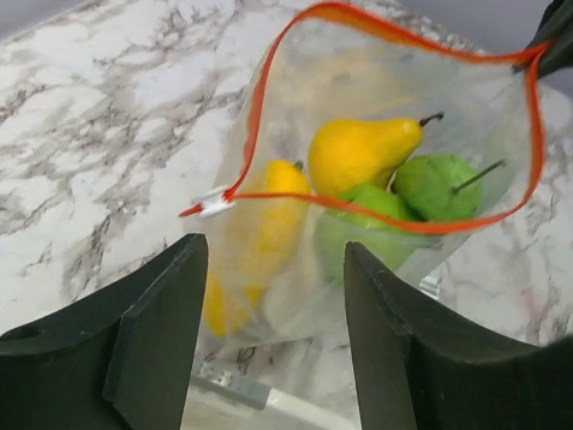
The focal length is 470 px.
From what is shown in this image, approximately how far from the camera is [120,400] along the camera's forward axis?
3.08 inches

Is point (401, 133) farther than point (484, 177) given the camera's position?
Yes

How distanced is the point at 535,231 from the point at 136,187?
440 mm

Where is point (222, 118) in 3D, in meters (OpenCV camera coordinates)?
(-0.070, -0.106, 0.513)

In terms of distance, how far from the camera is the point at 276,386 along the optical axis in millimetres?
368

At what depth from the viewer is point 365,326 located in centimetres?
10.0

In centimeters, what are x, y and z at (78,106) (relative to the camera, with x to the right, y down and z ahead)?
(-21.1, -11.0, 47.3)

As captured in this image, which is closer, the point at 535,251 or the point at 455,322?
the point at 455,322

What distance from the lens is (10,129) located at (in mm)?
436

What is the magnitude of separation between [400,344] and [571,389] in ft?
0.131

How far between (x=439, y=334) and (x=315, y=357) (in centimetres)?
32.6

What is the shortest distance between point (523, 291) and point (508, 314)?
0.038 metres

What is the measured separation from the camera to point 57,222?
397mm

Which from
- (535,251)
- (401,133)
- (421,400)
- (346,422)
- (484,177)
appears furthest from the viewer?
(535,251)

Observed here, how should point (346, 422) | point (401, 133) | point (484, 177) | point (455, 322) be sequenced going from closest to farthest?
point (455, 322)
point (484, 177)
point (346, 422)
point (401, 133)

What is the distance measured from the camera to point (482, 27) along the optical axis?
0.756 m

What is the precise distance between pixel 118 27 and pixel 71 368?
1.901 ft

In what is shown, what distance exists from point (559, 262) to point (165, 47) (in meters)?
0.517

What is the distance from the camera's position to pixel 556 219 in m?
0.558

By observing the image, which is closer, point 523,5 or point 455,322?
point 455,322

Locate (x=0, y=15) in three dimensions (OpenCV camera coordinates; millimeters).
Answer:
(-305, -213, 491)

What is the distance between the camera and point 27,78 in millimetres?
476

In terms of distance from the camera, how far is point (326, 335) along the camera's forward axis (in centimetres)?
40.0
